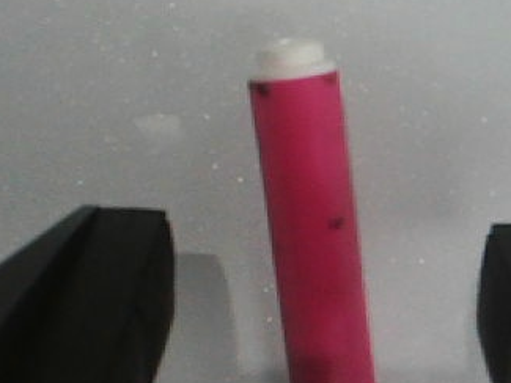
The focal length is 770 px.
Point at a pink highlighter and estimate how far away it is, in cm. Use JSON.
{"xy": [296, 85], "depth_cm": 12.3}
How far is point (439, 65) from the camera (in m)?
0.140
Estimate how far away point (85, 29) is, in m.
0.138
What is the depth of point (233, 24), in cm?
13.8
